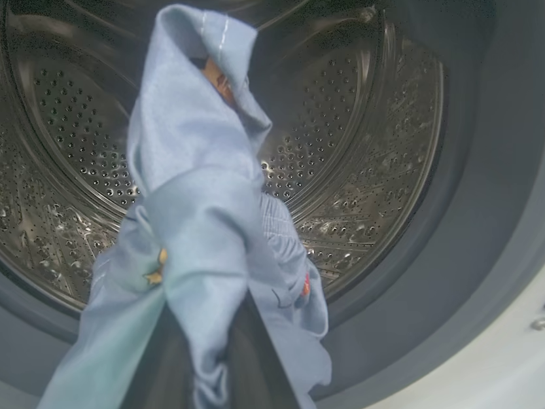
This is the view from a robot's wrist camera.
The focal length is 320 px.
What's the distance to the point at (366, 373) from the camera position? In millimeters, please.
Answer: 199 millimeters.
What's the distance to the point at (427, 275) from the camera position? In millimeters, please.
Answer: 191 millimeters.
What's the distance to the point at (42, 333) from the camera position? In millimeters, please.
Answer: 189 millimeters.
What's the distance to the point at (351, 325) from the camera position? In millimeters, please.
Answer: 218 millimeters.
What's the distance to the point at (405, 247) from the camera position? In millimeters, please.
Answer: 213 millimeters.
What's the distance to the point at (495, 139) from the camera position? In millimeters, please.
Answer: 153 millimeters.
